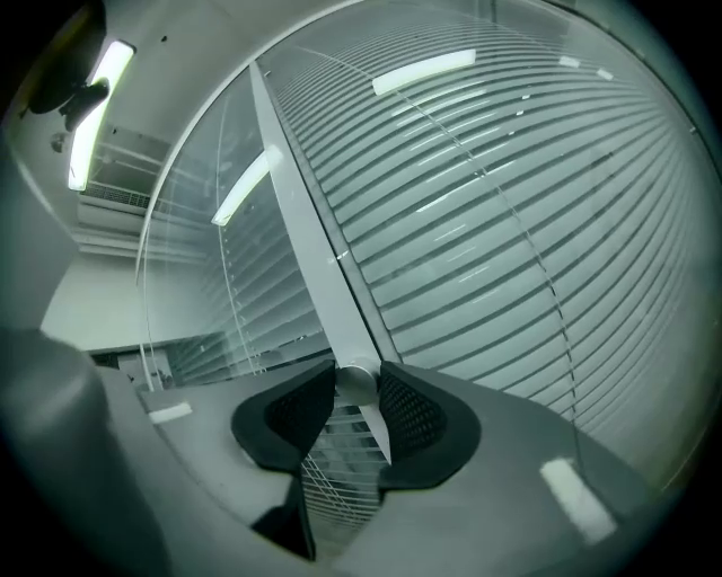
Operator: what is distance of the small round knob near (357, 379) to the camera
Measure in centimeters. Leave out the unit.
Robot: 11.2
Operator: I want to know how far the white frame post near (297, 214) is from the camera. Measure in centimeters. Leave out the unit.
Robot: 14.0
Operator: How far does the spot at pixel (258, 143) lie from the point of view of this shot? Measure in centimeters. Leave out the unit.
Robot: 20.7
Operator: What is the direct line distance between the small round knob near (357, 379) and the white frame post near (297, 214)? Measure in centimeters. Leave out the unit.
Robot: 14.4
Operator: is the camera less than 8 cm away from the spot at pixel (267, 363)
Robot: No.
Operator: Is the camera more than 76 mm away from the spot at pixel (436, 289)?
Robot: Yes.
